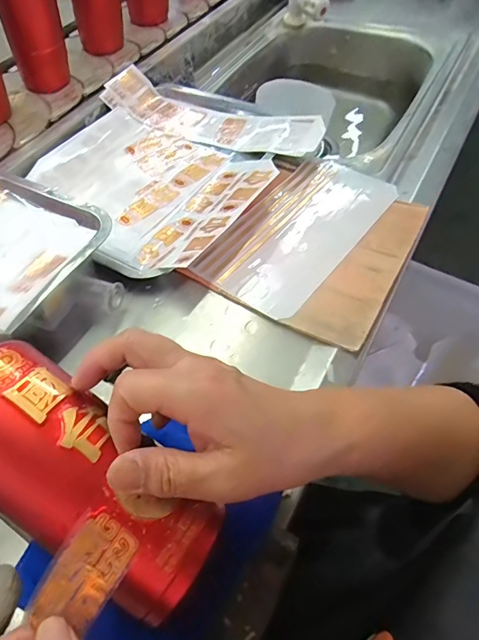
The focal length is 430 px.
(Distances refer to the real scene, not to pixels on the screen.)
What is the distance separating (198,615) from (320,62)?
37.30 inches

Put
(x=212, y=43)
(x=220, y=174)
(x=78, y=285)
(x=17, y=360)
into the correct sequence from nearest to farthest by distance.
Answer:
1. (x=17, y=360)
2. (x=78, y=285)
3. (x=220, y=174)
4. (x=212, y=43)

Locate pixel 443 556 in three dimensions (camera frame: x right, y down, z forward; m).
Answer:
(0.110, 0.131, 0.263)

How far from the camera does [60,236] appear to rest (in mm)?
414

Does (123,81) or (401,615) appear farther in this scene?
(123,81)

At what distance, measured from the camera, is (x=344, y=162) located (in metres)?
0.578

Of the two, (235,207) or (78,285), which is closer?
(78,285)

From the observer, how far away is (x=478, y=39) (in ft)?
2.522

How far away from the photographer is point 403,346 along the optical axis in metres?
1.149

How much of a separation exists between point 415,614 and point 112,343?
21.9 centimetres

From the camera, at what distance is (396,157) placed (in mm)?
584

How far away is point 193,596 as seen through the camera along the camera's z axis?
276mm

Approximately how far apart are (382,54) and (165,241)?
601 mm

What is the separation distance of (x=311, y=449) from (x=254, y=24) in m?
0.958

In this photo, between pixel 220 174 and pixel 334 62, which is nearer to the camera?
pixel 220 174

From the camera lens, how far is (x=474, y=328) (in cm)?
104.9

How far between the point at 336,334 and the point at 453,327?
775 millimetres

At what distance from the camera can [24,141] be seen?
1.761 ft

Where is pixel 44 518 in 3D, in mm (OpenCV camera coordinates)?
(-106, 106, 217)

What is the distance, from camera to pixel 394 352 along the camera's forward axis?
1127 millimetres

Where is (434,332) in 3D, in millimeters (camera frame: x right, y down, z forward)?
(454, 26, 1117)

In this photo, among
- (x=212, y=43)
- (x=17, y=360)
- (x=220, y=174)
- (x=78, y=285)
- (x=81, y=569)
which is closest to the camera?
(x=81, y=569)

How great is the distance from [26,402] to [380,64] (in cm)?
86.0
